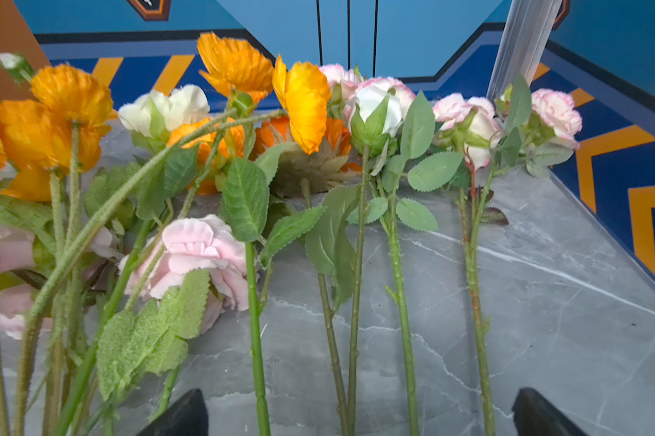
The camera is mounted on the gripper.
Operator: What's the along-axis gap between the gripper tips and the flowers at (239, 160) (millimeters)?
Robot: 156
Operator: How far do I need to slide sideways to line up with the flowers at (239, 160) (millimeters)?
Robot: left by 83
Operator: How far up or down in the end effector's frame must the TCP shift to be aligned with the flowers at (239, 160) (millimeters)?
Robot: up by 27
